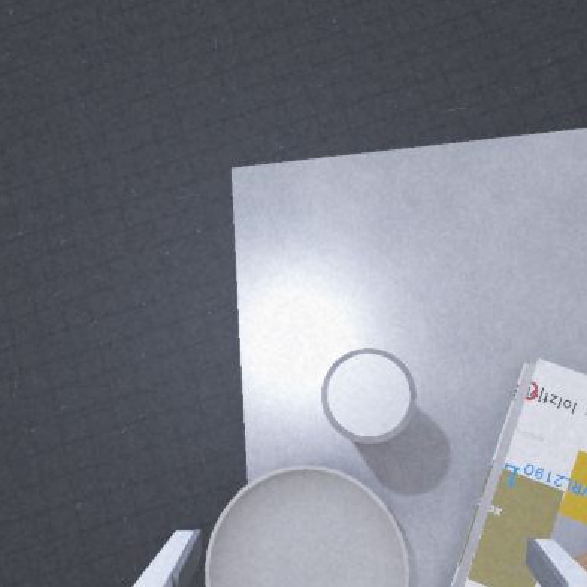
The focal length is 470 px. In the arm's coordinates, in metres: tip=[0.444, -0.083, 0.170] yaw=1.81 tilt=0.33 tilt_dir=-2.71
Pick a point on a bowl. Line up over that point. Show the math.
Bowl: pixel (306, 574)
Going straight down, the gripper lands at: (359, 457)
Offset right in the picture: about -0.040 m
Offset up in the picture: about -0.090 m
Picture right, in the arm's axes = (cos(yaw), sin(yaw)) = (cos(1.81), sin(1.81)) = (-0.237, 0.972)
Picture up, in the arm's axes = (-sin(yaw), cos(yaw)) = (-0.972, -0.237)
Move = offset right * picture right + offset up * picture up = -0.040 * (-0.237, 0.972) + (-0.090) * (-0.972, -0.237) = (0.097, -0.018) m
Goal = tip + move = (0.444, -0.083) + (0.097, -0.018) = (0.541, -0.101) m
Length of the move = sqrt(0.097^2 + (-0.018)^2) = 0.099 m
Lined up already (within 0.02 m)? 0.099 >= 0.02, so no
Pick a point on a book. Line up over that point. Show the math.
Book: pixel (586, 499)
Going straight down, the gripper lands at: (359, 457)
Offset right in the picture: about 0.162 m
Offset up in the picture: about -0.022 m
Picture right, in the arm's axes = (cos(yaw), sin(yaw)) = (cos(1.81), sin(1.81)) = (-0.237, 0.972)
Picture up, in the arm's axes = (-sin(yaw), cos(yaw)) = (-0.972, -0.237)
Move = offset right * picture right + offset up * picture up = 0.162 * (-0.237, 0.972) + (-0.022) * (-0.972, -0.237) = (-0.017, 0.163) m
Goal = tip + move = (0.444, -0.083) + (-0.017, 0.163) = (0.427, 0.080) m
Length of the move = sqrt((-0.017)^2 + 0.163^2) = 0.164 m
Lined up already (within 0.02 m)? 0.164 >= 0.02, so no
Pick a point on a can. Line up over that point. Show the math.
Can: pixel (368, 396)
Going straight down, the gripper lands at: (359, 457)
Offset right in the picture: about 0.003 m
Offset up in the picture: about 0.043 m
Picture right, in the arm's axes = (cos(yaw), sin(yaw)) = (cos(1.81), sin(1.81)) = (-0.237, 0.972)
Picture up, in the arm's axes = (-sin(yaw), cos(yaw)) = (-0.972, -0.237)
Move = offset right * picture right + offset up * picture up = 0.003 * (-0.237, 0.972) + 0.043 * (-0.972, -0.237) = (-0.043, -0.007) m
Goal = tip + move = (0.444, -0.083) + (-0.043, -0.007) = (0.401, -0.090) m
Length of the move = sqrt((-0.043)^2 + (-0.007)^2) = 0.044 m
Lined up already (within 0.02 m)? 0.044 >= 0.02, so no
